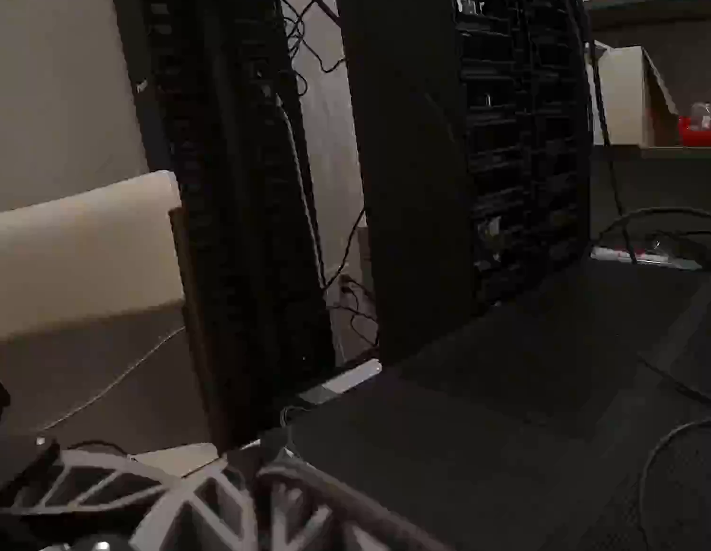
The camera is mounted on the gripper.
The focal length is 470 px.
Input: depth of the point at (76,214)
Use centimeters. Format: JSON
Output: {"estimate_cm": 64}
Input: does the point at (364,70) sit closer to the lens than the point at (331,96) does
Format: JSON
Output: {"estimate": true}
Input: Compare the point at (438,474) with the point at (167,122): which one is closer to the camera? Format: JSON
Output: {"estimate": "point at (438,474)"}
Input: Estimate how far the point at (331,96) lies from the point at (364,70) in the physical scene. Use centimeters. Format: JSON
Output: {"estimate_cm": 96}
